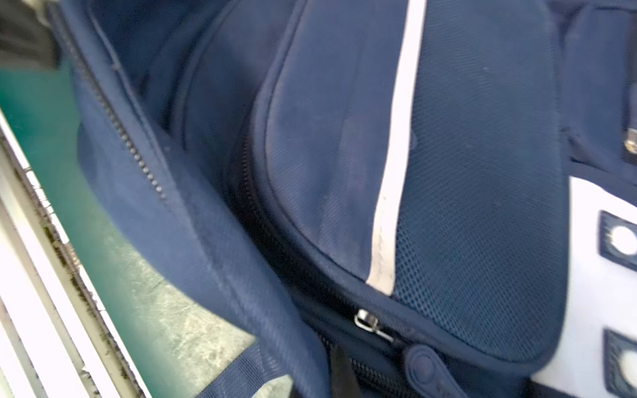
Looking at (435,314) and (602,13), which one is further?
(602,13)

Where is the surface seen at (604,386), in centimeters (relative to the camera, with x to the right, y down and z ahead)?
(13.1, 8.1, 13.5)

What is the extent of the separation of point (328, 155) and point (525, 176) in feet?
0.347

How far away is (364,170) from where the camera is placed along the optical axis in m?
0.115

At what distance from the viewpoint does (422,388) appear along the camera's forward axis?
10.7 centimetres

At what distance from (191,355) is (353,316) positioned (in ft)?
0.496

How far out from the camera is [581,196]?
0.529 ft

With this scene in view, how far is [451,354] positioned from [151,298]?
0.204 metres

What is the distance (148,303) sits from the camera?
212 millimetres

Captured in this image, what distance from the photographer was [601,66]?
20.0 centimetres

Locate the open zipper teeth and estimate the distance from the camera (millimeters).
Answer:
[121,131], 69 millimeters

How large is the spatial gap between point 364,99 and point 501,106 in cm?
8.3

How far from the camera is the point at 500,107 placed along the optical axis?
15.7cm

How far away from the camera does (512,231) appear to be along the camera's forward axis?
0.445 ft

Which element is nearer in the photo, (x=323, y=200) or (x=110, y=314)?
(x=323, y=200)

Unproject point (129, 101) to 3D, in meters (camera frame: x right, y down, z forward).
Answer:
(-0.043, -0.021, 0.066)

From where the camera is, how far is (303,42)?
4.91 inches

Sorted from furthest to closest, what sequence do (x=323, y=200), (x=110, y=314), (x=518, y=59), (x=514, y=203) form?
1. (x=110, y=314)
2. (x=518, y=59)
3. (x=514, y=203)
4. (x=323, y=200)
